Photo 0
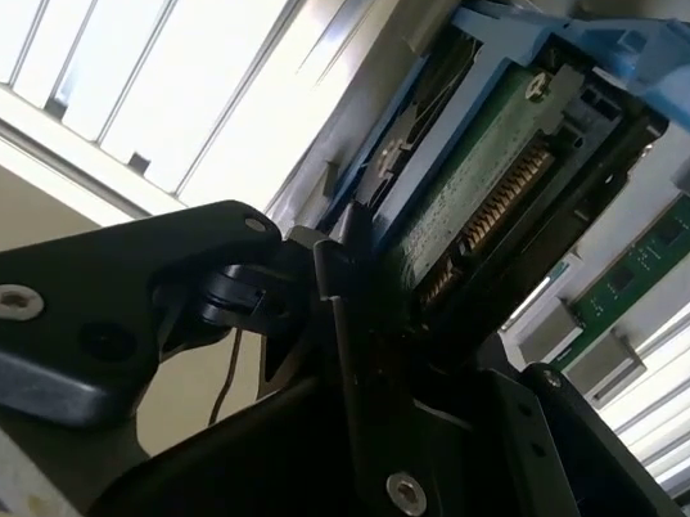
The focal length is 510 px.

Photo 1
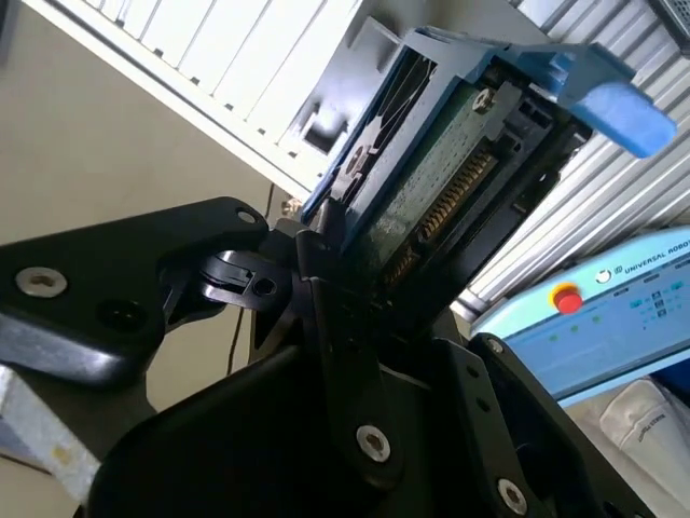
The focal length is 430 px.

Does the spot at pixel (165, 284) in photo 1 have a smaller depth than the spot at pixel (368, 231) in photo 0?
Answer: yes
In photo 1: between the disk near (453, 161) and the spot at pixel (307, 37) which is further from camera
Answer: spot at pixel (307, 37)
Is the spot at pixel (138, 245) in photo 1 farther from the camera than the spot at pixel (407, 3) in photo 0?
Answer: no
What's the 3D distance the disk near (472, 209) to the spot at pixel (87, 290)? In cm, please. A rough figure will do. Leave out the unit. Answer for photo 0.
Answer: 7
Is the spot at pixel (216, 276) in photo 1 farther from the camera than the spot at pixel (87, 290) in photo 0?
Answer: yes
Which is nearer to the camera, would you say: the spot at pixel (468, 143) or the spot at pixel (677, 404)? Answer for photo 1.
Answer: spot at pixel (468, 143)
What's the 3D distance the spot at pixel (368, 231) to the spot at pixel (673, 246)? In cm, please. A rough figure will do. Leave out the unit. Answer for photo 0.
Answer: 17
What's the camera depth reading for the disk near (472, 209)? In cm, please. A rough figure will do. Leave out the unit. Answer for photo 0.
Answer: 11
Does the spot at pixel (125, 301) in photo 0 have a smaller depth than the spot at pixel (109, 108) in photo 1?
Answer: yes
